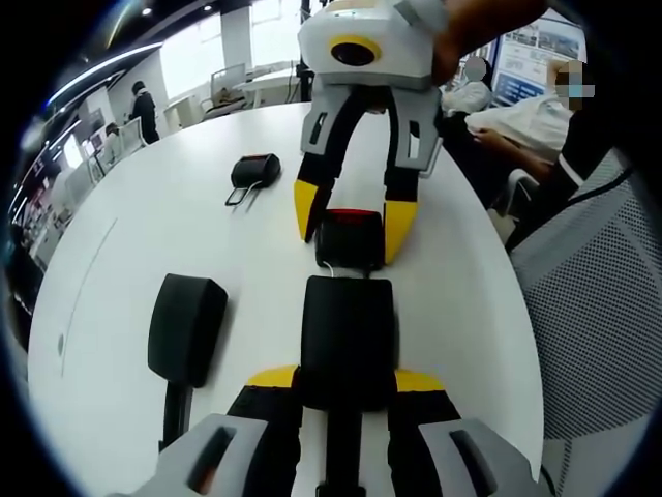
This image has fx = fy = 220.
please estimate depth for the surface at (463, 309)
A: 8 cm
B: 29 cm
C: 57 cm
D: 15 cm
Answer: D
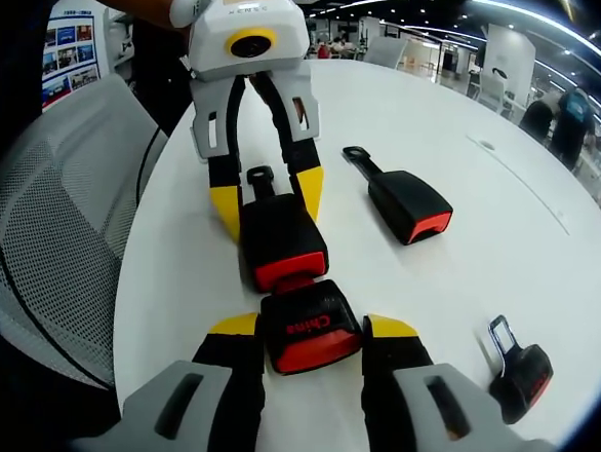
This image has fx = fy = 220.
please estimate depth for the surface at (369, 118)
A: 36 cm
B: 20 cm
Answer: A
